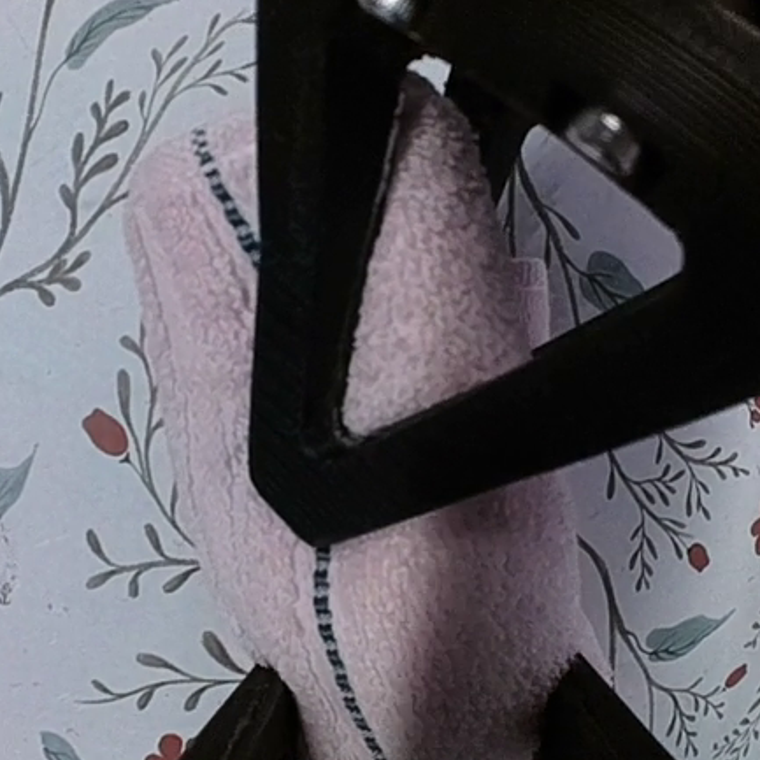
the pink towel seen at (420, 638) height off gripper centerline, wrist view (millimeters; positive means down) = -25
